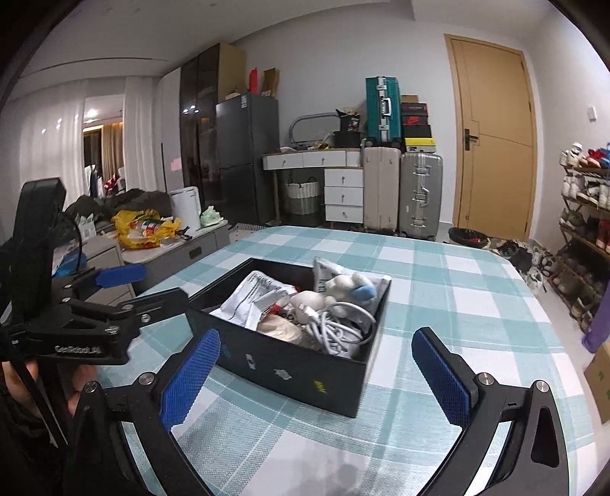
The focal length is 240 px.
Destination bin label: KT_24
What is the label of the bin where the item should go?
The item should go in the bin labelled KT_24.
Depth reading at point 357,190? Answer in inches. Return JSON.
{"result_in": 74.6}
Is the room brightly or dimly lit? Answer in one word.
Brightly
Quick one: the yellow bag near 149,225 nearer the lens than the teal checked tablecloth near 438,275? Return JSON.
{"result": false}
The open black box near 289,366 and point 249,171: distance? Answer in inches. Return JSON.
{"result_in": 92.4}
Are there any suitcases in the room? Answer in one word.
Yes
distance the teal checked tablecloth near 438,275 and the yellow bag near 149,225
Answer in inches. Return JSON.
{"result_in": 44.9}
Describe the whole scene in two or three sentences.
A gripper with blue textured pads reaches over a table covered in a teal and white checked cloth, where an open black box holds a white cable, packets and other small items. Behind the table are a dark fridge, a white desk with drawers, stacked suitcases and a closed wooden door. Shoes fill a rack on the right, and a cluttered counter and curtains are on the left.
